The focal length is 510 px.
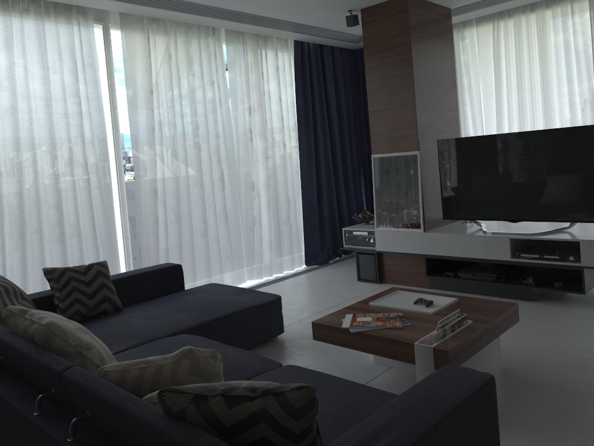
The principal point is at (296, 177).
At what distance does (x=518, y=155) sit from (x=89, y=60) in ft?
11.5

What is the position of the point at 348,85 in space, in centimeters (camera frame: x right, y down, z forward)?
(65, -115, 644)

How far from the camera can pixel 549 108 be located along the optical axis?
16.6ft

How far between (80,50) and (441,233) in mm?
3283

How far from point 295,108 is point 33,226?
302cm

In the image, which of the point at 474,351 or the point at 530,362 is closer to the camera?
the point at 474,351

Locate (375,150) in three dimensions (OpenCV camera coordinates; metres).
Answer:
(0.73, -0.25, 4.74)

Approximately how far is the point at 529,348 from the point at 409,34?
8.73ft

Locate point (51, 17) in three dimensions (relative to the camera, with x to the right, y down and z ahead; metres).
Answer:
(-1.89, -1.23, 3.95)

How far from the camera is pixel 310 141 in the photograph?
19.3 feet

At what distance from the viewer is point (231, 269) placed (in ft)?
16.5

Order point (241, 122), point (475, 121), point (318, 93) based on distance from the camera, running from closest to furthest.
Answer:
point (241, 122)
point (475, 121)
point (318, 93)

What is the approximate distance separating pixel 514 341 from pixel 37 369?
2.64 meters

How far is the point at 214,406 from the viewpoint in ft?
4.06

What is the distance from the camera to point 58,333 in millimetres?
1913

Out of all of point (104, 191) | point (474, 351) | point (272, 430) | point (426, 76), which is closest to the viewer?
point (272, 430)

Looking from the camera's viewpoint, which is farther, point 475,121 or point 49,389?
point 475,121

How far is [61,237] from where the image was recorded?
389 centimetres

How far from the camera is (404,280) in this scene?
15.2ft

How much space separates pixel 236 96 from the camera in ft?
16.9

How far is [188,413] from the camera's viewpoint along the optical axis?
125cm

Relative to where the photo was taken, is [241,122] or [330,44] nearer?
[241,122]

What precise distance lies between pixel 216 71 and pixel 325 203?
6.73 ft
